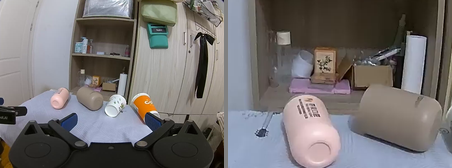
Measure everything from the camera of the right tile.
will need to grip the pink bottle near (310, 131), how wide is it
around 5.8 cm

Work out how far the pink bottle near (310, 131) is from the camera's viewpoint.
around 35.5 cm

